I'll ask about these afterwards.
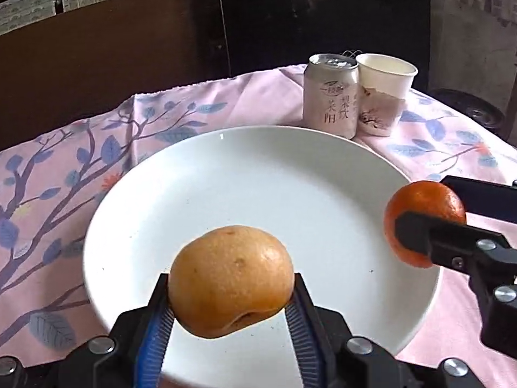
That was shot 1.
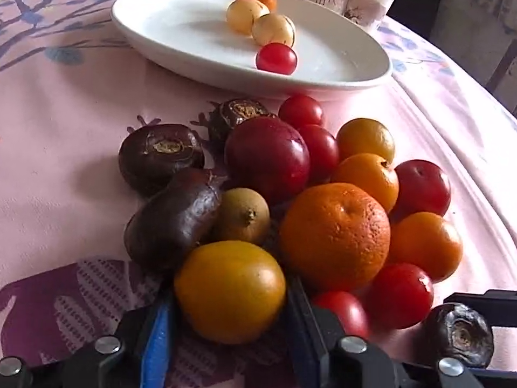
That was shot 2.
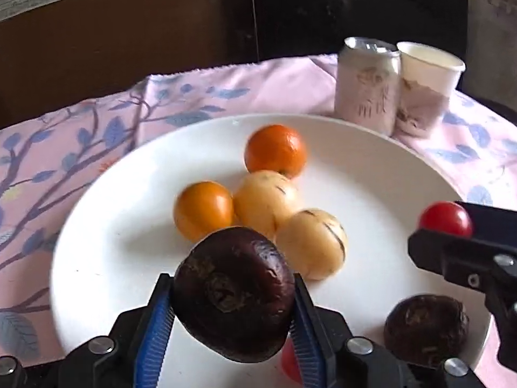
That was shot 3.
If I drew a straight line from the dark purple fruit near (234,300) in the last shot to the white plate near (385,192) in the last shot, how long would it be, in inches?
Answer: Close to 6.8 inches.
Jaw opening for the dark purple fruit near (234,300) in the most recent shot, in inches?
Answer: 1.6 inches or so.
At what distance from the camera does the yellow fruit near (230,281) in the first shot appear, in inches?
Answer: Roughly 3.6 inches.
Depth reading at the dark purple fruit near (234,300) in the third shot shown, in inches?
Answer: Close to 4.0 inches.
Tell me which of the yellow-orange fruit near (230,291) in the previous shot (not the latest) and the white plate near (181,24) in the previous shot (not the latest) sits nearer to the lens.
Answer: It's the yellow-orange fruit.
